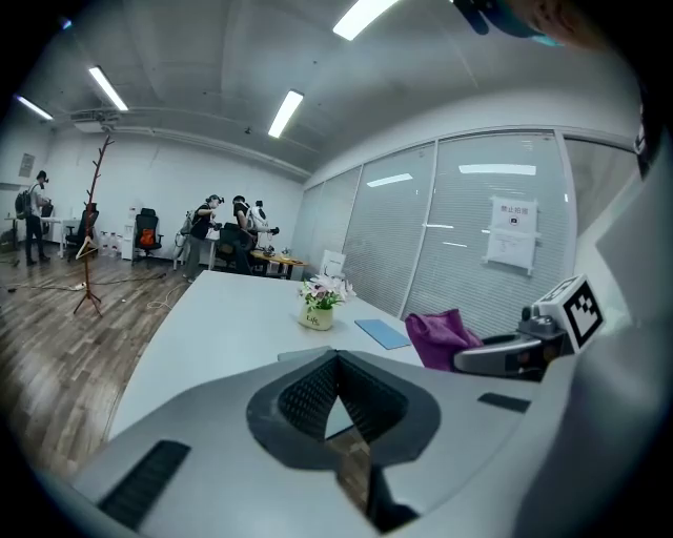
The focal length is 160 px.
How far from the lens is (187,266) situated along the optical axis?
2164mm

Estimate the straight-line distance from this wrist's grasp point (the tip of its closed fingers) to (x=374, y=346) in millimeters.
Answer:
467

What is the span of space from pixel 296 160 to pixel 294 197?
962 mm

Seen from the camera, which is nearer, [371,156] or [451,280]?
[451,280]

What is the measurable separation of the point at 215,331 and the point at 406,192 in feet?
5.894

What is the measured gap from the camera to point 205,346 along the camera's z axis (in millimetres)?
293

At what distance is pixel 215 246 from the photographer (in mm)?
3167

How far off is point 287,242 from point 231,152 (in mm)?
2724

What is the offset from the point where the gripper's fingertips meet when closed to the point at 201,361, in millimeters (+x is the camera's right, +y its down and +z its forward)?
(-288, 138, 135)

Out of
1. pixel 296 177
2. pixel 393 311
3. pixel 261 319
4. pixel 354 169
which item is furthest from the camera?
pixel 296 177

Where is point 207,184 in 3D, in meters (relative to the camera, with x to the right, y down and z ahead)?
(-2.989, -2.026, 2.842)

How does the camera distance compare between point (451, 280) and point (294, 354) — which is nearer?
point (294, 354)

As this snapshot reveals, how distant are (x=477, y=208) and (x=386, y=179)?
3.598 ft

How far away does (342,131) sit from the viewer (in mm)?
2761

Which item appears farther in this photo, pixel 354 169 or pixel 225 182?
pixel 225 182

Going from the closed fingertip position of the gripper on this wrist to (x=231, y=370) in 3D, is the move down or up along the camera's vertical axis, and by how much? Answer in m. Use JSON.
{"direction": "down", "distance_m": 0.152}

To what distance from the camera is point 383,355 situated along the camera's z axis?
458 millimetres

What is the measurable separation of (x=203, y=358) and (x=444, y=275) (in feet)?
4.650

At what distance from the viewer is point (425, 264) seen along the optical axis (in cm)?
123.2

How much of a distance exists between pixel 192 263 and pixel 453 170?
375.9 centimetres

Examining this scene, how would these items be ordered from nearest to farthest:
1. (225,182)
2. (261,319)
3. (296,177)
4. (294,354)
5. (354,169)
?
1. (294,354)
2. (261,319)
3. (354,169)
4. (225,182)
5. (296,177)

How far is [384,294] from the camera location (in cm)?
153.7

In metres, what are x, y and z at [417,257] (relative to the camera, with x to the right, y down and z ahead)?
(0.717, -0.112, 1.289)

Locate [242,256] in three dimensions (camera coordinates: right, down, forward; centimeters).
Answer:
(-77.0, -11.5, 120.0)

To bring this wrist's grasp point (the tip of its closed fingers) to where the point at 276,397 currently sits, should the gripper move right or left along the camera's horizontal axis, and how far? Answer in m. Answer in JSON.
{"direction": "left", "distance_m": 0.031}

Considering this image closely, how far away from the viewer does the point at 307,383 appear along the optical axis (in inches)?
2.87

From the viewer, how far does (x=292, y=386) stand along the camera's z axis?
6.2cm
